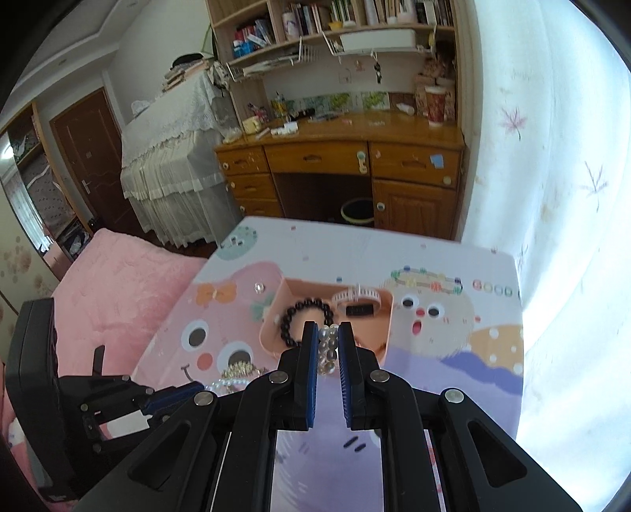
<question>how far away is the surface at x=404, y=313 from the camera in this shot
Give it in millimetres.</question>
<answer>356 millimetres</answer>
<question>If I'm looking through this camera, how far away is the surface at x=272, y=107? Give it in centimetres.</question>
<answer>134.2 centimetres</answer>
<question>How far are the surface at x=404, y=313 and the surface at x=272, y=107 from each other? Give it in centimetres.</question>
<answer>150.6 centimetres</answer>
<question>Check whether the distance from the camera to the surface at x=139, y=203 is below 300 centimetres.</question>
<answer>yes</answer>
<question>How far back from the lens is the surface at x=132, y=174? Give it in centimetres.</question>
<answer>159.9 centimetres</answer>
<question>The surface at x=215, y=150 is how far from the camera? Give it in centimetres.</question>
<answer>115.2 centimetres</answer>
